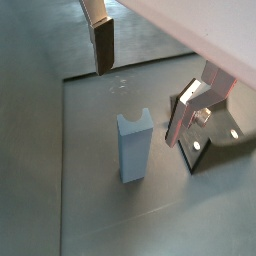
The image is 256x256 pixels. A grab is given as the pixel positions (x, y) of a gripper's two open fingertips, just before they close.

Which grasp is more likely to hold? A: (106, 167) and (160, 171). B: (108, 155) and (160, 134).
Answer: B

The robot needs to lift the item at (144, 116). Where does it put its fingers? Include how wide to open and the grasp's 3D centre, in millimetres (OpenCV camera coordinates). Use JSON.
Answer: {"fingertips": [[109, 149], [157, 134]], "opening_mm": 64, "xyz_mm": [12, 13, 203]}

